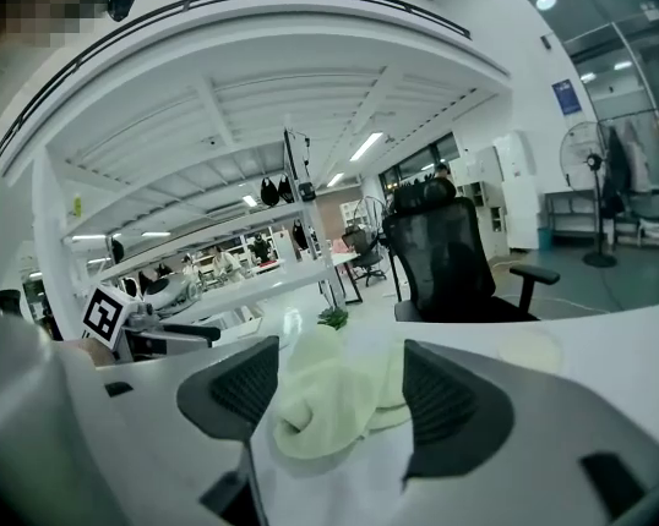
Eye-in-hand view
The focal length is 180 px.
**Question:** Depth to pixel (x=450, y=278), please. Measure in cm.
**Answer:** ~82.1 centimeters

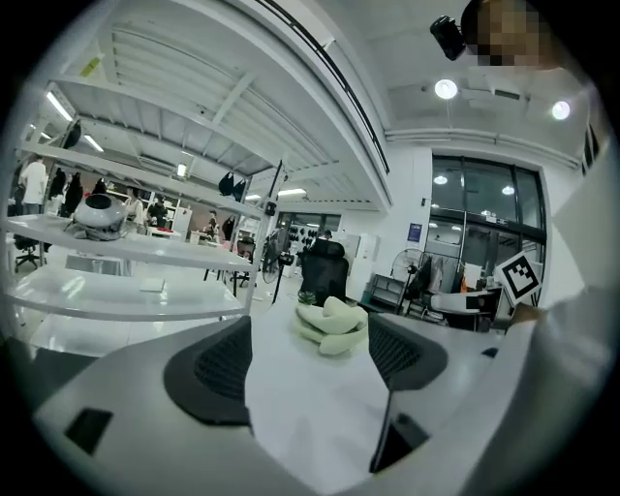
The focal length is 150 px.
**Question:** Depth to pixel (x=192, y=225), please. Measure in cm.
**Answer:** ~388.5 centimeters

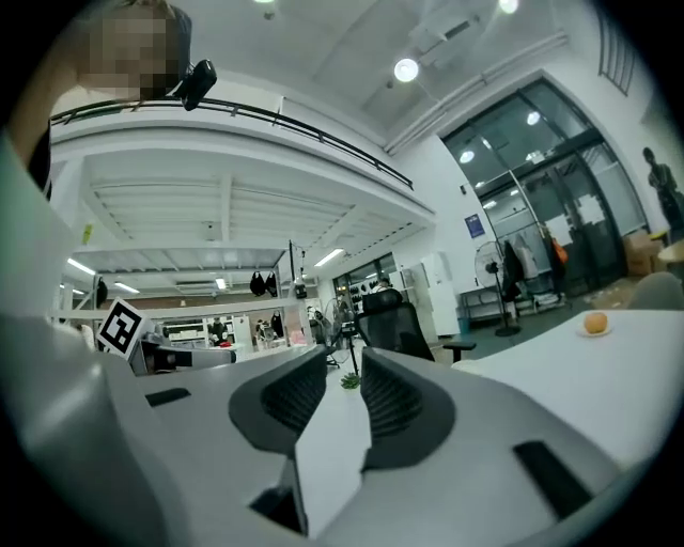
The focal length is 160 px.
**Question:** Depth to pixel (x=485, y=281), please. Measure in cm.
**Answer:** ~235.2 centimeters

